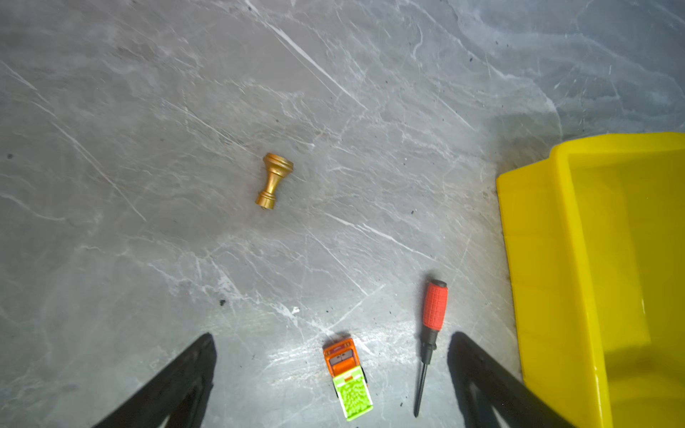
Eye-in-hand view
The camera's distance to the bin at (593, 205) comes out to 11.3 in.
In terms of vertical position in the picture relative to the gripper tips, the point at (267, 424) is further down.
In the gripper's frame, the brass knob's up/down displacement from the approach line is 0.8 in up.
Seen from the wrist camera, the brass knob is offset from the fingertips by 2.0 in left.
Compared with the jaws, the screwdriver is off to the right.
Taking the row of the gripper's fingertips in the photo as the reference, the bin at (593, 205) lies above it.
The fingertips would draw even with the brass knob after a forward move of 6.3 in.
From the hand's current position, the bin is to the right.
